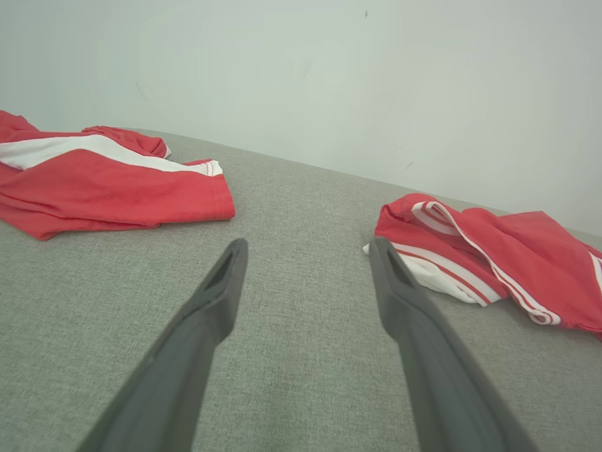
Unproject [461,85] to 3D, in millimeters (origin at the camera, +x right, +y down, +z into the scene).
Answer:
(323, -282, 603)

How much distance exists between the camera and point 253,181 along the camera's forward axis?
384 mm

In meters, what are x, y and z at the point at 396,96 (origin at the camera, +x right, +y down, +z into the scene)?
(0.194, -0.263, 0.617)

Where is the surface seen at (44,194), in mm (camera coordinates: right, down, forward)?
(-217, -27, 253)

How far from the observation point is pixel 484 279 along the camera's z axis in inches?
10.40

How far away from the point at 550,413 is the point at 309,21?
64.9 centimetres

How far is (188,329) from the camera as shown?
0.232ft

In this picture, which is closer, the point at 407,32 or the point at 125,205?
the point at 125,205

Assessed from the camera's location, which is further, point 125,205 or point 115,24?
point 115,24

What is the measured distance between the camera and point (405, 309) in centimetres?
7.6

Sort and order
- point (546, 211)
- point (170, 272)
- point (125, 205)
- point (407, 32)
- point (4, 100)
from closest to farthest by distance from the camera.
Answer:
point (170, 272) → point (125, 205) → point (407, 32) → point (4, 100) → point (546, 211)

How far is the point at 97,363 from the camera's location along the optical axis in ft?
0.577

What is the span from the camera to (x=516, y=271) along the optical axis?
286 mm

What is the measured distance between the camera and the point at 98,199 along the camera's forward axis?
0.861 feet

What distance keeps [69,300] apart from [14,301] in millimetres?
34

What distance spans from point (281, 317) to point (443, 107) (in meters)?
0.596

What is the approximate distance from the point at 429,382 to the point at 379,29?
65.2 centimetres

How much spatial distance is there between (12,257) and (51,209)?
0.047 metres

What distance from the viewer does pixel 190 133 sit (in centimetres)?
66.2

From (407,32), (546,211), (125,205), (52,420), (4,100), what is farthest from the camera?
(546,211)

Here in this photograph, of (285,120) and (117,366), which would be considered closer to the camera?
(117,366)

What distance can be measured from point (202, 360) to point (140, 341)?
5.86 inches

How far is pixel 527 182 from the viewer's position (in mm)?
691
